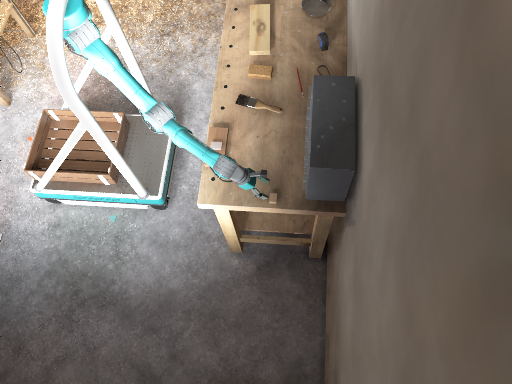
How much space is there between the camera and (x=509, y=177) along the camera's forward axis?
0.452m

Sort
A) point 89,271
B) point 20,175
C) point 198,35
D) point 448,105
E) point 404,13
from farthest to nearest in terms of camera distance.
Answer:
point 198,35, point 20,175, point 89,271, point 404,13, point 448,105

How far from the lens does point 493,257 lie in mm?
478

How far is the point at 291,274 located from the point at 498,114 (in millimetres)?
2171

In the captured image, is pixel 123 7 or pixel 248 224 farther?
pixel 123 7

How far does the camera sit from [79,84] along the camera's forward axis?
2473mm

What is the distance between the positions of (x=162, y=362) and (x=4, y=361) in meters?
0.907

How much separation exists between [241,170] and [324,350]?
1.299 metres

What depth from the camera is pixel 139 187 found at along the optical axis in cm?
244.3

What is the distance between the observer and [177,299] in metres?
2.559

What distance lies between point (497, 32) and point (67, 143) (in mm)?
1914

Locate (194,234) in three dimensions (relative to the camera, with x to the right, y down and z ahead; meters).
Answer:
(-0.381, 0.263, 2.710)

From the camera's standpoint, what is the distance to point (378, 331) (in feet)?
3.443

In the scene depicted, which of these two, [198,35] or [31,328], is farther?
[198,35]

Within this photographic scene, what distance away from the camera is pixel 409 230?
0.824 m

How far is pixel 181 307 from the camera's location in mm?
2540

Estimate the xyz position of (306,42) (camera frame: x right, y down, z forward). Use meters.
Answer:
(0.247, -0.730, 2.136)

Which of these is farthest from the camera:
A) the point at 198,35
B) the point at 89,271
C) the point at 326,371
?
the point at 198,35

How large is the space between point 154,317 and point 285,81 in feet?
4.970

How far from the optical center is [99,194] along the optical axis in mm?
2591

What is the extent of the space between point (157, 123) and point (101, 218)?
127.7cm

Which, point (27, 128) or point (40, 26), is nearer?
point (27, 128)

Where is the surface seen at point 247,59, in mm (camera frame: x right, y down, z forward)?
(-41, -641, 2116)
